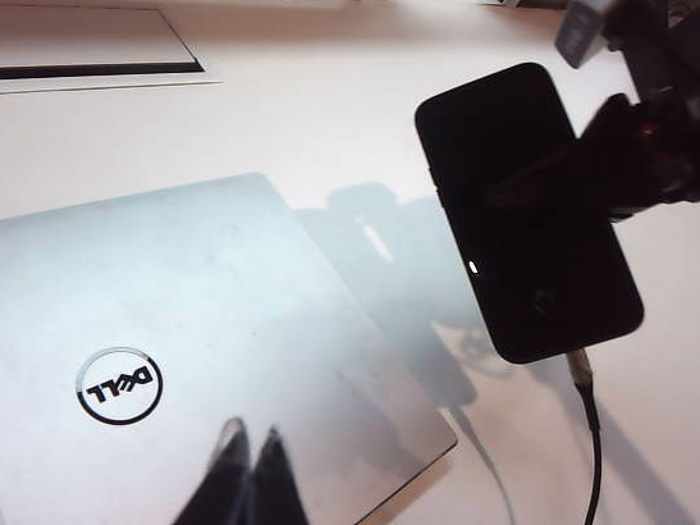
(1) Check whether the silver laptop at [79, 346] lies right of the TCP.
Solution: Nope
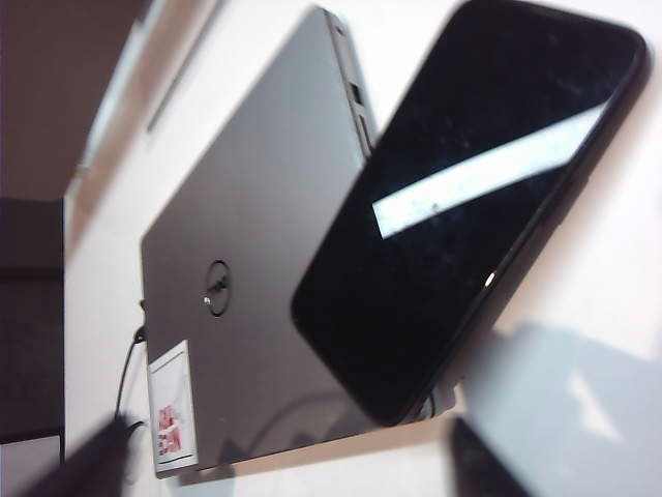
(2) Check whether the phone at [522, 90] lies right of the TCP.
Solution: Yep
